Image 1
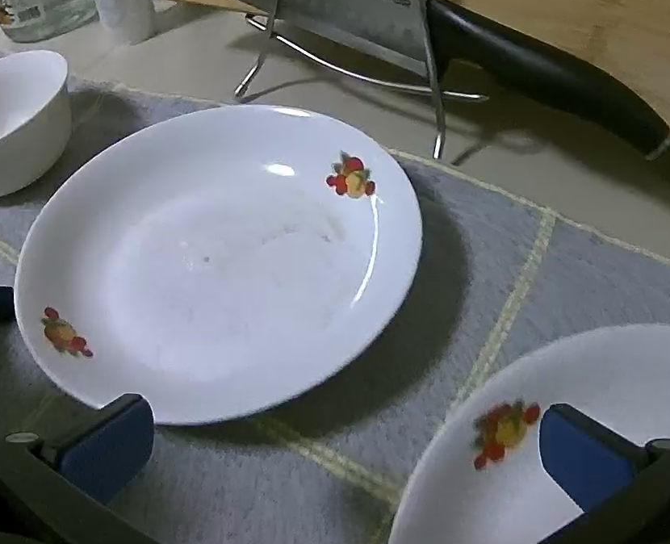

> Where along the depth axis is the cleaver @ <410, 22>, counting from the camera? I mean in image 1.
0.275 metres
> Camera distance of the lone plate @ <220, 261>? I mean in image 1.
0.272 metres
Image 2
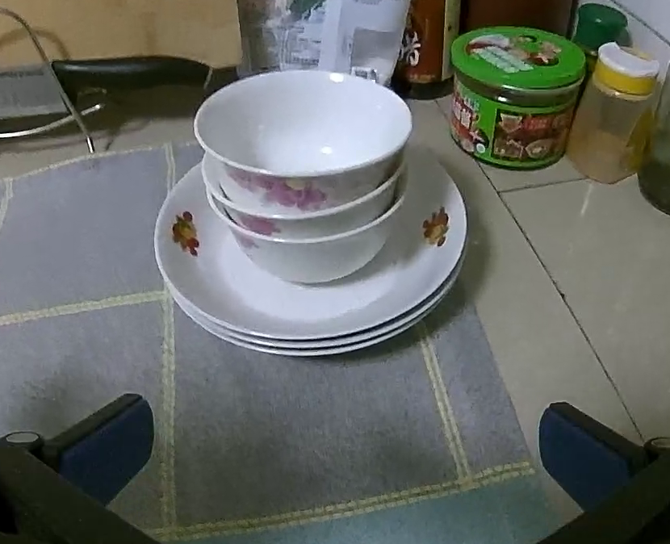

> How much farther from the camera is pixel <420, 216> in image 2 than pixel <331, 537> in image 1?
0.170 metres
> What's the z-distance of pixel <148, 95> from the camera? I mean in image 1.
0.378 metres
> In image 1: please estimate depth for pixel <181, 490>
0.207 metres
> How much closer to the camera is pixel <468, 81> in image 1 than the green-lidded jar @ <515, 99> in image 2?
0.104 metres
